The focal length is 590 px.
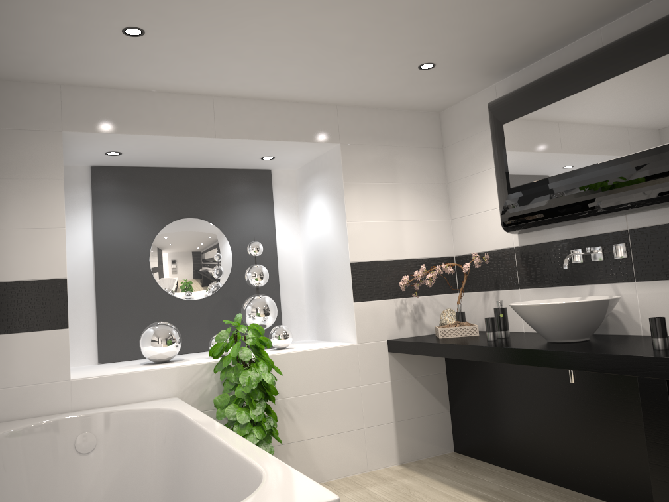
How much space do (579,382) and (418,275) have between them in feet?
4.18

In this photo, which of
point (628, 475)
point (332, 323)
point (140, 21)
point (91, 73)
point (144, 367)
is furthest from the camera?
point (332, 323)

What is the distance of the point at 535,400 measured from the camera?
139 inches

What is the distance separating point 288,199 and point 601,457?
2895mm

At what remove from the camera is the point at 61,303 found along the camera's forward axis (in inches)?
128

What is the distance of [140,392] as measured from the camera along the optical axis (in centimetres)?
339

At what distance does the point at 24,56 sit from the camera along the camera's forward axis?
9.76 ft

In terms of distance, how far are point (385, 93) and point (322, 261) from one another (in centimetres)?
132

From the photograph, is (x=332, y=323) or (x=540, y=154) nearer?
(x=540, y=154)

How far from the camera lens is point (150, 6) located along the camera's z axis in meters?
2.59

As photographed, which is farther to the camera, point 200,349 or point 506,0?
point 200,349

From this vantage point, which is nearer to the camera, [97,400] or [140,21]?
[140,21]

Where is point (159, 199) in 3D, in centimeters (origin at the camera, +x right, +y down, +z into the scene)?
(-130, -38, 436)

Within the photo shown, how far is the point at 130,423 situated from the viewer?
10.4ft

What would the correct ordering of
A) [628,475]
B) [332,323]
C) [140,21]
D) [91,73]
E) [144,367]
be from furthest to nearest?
[332,323] → [144,367] → [91,73] → [628,475] → [140,21]

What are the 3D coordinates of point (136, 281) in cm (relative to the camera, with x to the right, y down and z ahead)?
(-142, 22, 423)

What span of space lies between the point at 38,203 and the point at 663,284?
334 cm

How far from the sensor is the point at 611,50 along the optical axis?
290 cm

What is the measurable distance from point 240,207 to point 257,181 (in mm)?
259

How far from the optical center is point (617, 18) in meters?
3.11

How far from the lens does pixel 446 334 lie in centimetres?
391

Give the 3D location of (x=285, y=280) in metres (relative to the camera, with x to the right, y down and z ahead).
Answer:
(-0.39, 0.23, 4.75)

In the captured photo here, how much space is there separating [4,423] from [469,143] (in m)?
3.37
